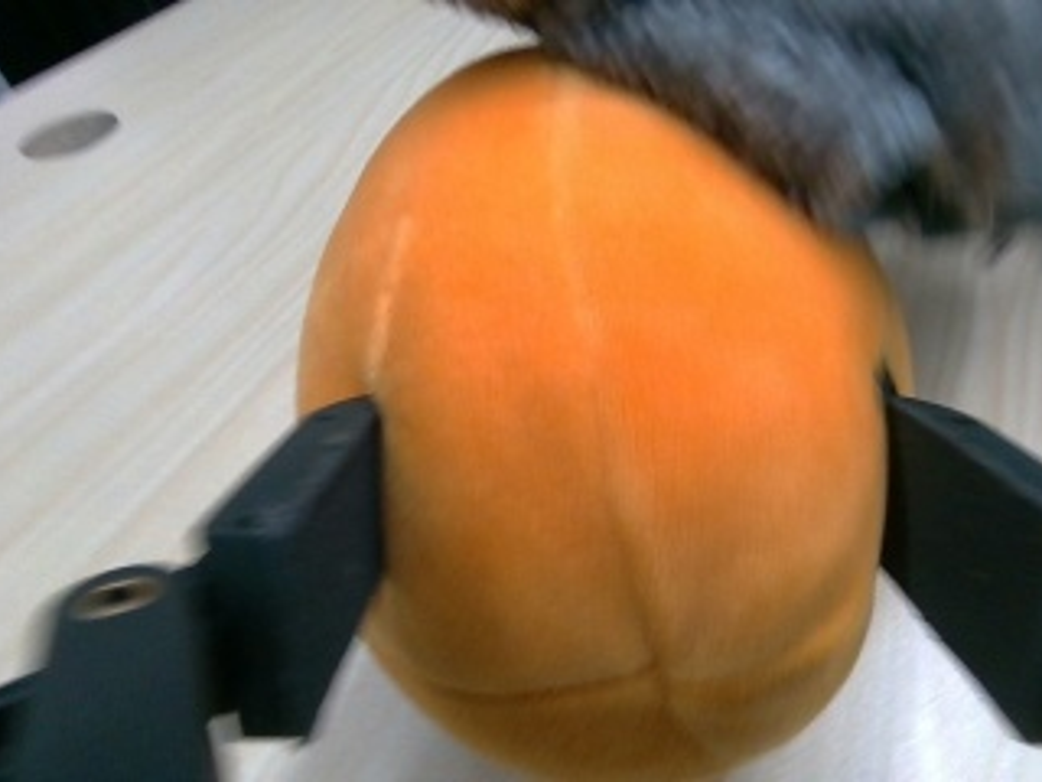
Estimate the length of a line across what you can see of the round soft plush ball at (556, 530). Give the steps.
Real span ≈ 8.3 cm
Endpoints: (463, 737), (724, 158)
Span in pixels = √((724 − 463)² + (737 − 158)²) = 635 px
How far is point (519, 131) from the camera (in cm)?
9.0
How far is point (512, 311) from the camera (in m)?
0.08
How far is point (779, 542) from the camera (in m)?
0.08
